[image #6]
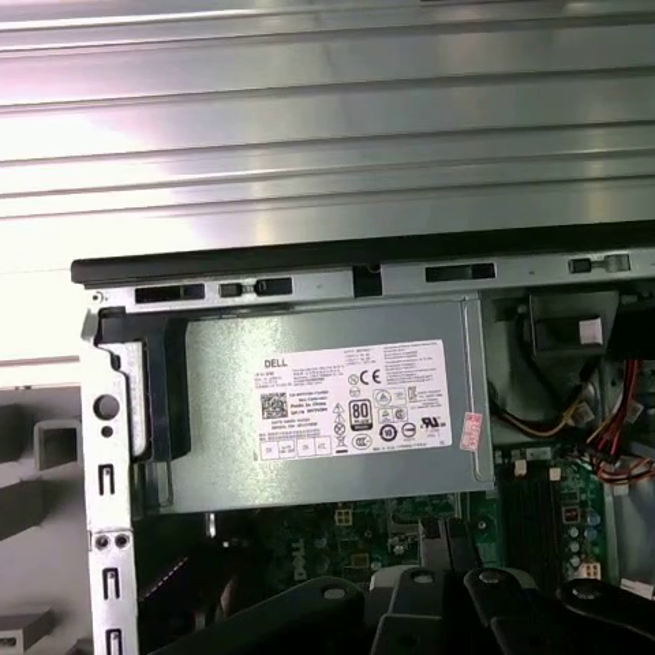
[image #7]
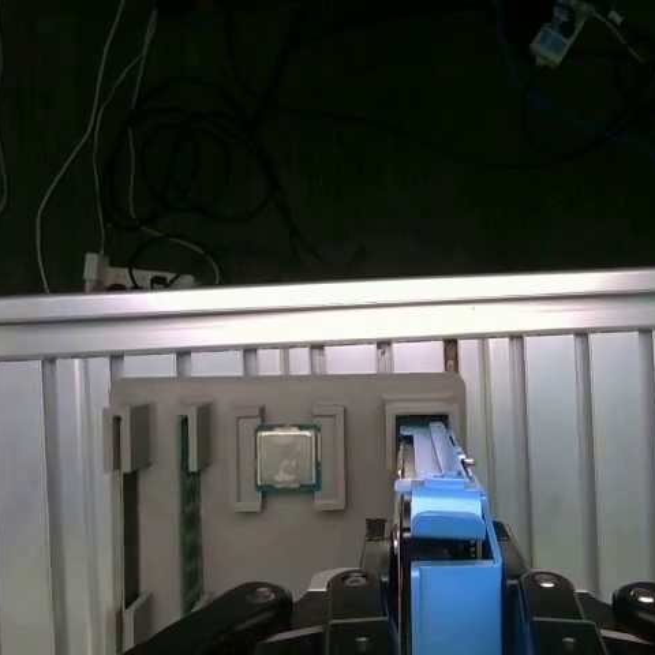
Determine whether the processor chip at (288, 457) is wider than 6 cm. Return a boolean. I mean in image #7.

false

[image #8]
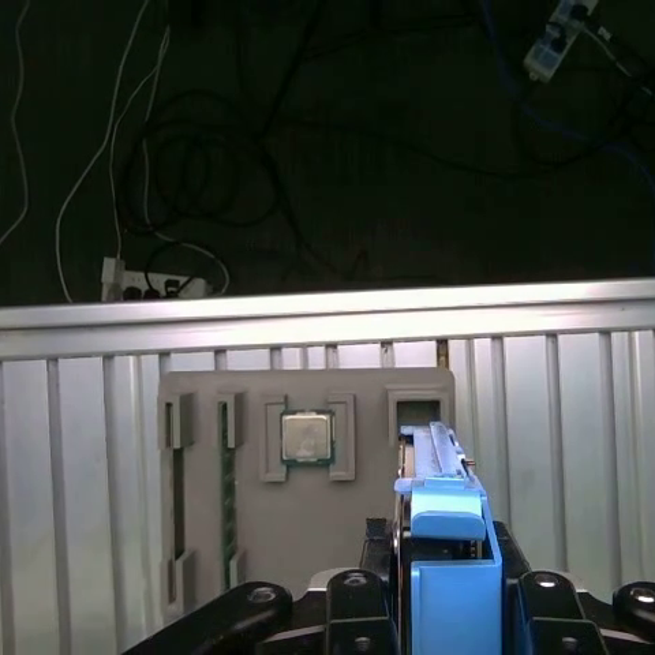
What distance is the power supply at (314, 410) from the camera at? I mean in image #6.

21.5 cm

